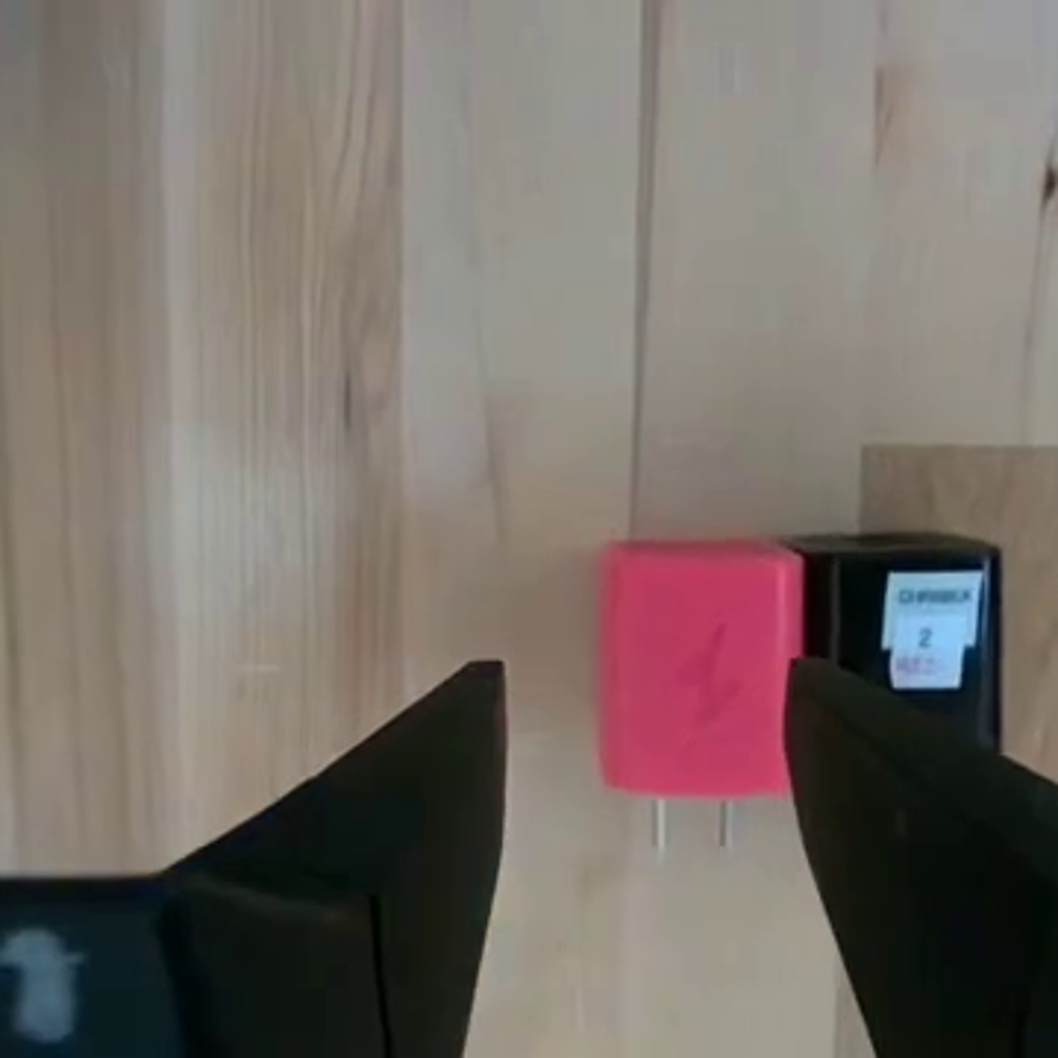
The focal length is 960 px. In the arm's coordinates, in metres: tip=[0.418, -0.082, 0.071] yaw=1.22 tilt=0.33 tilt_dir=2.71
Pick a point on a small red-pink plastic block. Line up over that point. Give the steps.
Small red-pink plastic block: pixel (697, 668)
Where the gripper would land: (625, 651)
Gap right in the picture ≈ 0.011 m
Gap up in the picture ≈ -0.002 m
Picture right, in the arm's axes = (cos(yaw), sin(yaw)) = (cos(1.22), sin(1.22)) = (0.344, 0.939)
Picture up, in the arm's axes = (-sin(yaw), cos(yaw)) = (-0.939, 0.344)
Move = gap right × picture right + gap up × picture up = 0.011 × (0.344, 0.939) + (-0.002) × (-0.939, 0.344) = (0.006, 0.010) m
Goal = tip + move = (0.418, -0.082) + (0.006, 0.010) = (0.424, -0.072) m
Distance to move = √(0.006² + 0.010²) = 0.012 m
Already lined up (within 0.02 m)? 0.012 < 0.02, so yes
